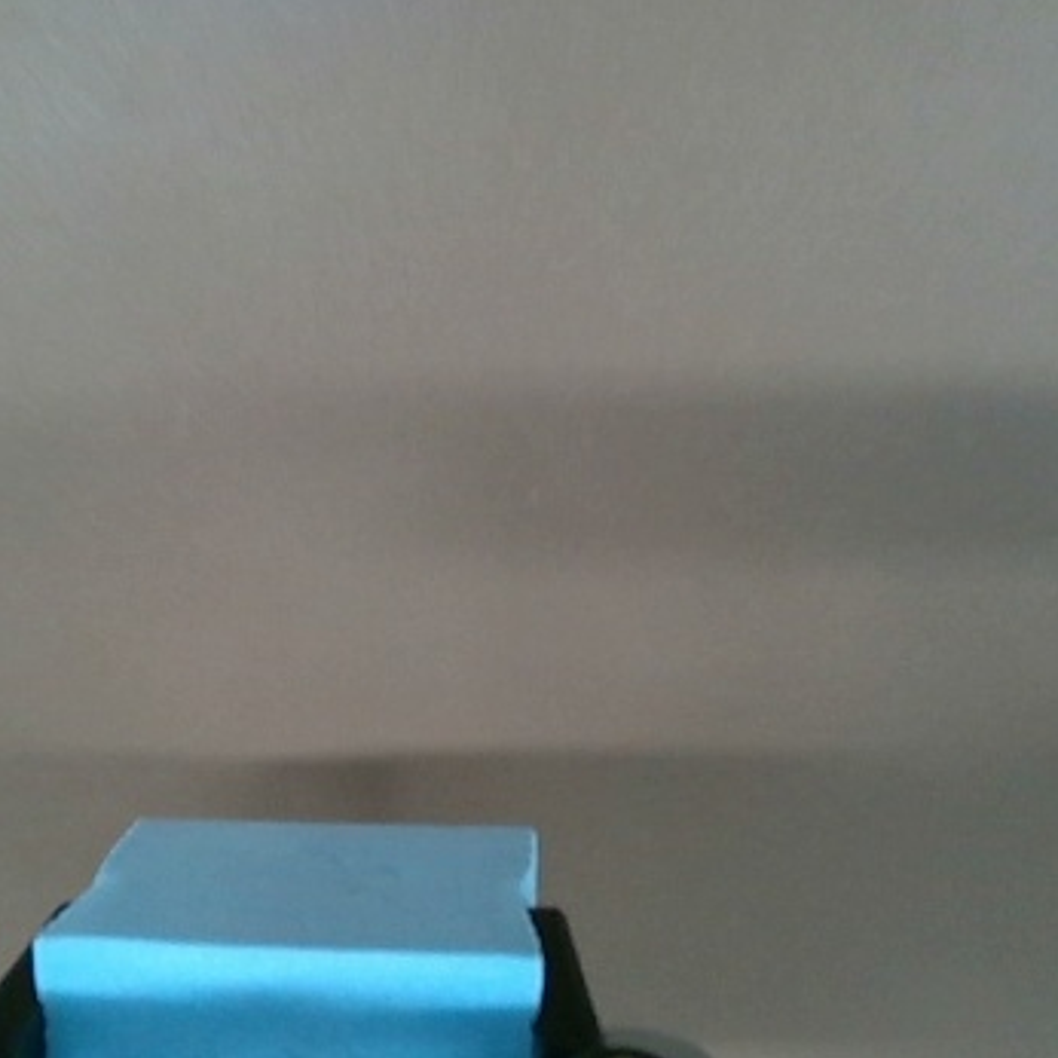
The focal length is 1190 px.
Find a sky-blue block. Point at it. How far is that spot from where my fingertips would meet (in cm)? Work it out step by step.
Where the fingertips would meet: at (315, 967), depth ≈ 16.4 cm
Sky-blue block: at (295, 1007), depth ≈ 12.8 cm
Ahead = object depth − fingertip depth = 12.8 − 16.4 = -3.6 cm
Right of the fingertips ≈ 0.0 cm
Down from the fingertips ≈ -0.8 cm
Distance = √(ahead² + right² + down²) = √((-3.6)² + 0.0² + (-0.8)²) = 3.7 cm
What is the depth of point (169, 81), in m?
0.201
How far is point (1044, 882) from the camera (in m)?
0.229
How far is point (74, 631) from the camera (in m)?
0.226
